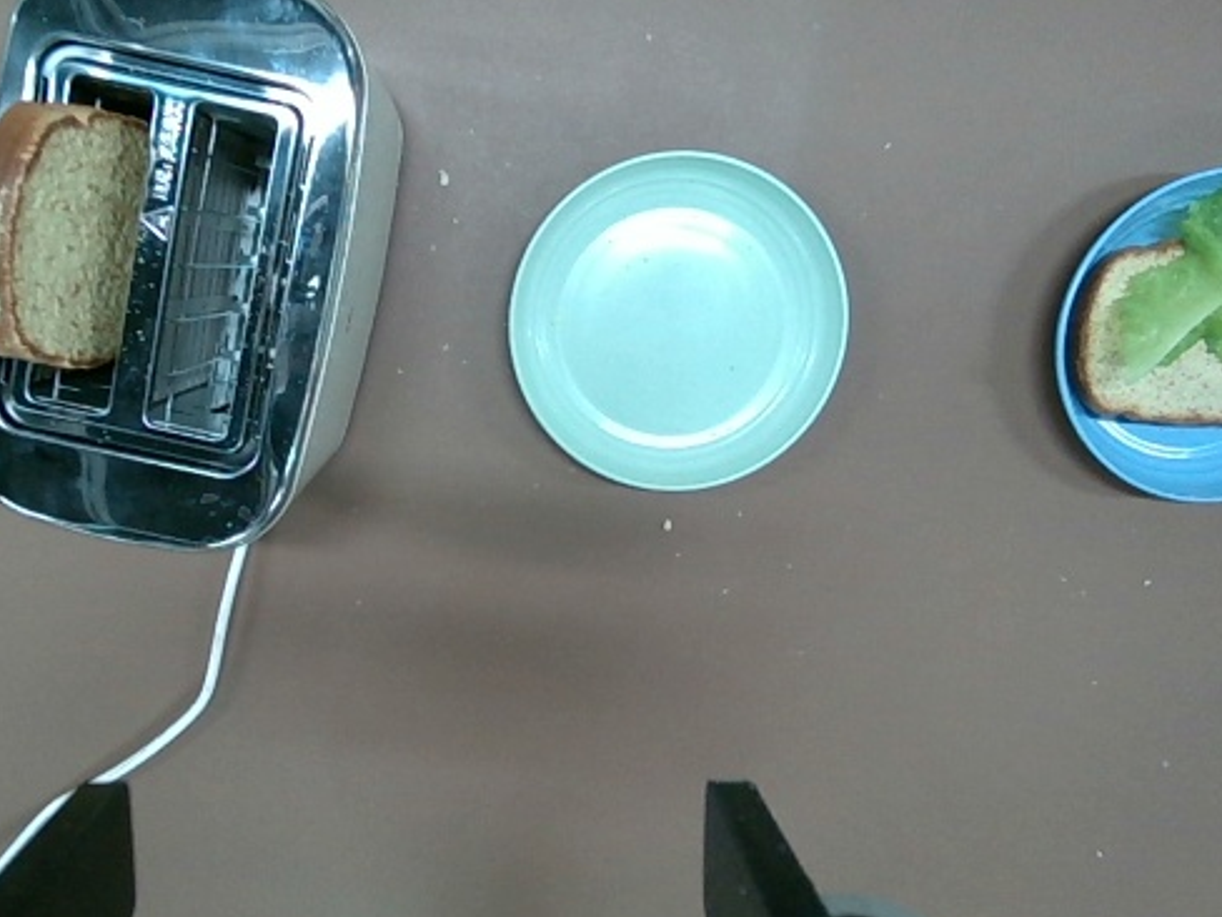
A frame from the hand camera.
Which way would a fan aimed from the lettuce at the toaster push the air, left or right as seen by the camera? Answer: left
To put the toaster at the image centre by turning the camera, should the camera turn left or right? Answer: left
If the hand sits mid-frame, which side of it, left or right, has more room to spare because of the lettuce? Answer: left
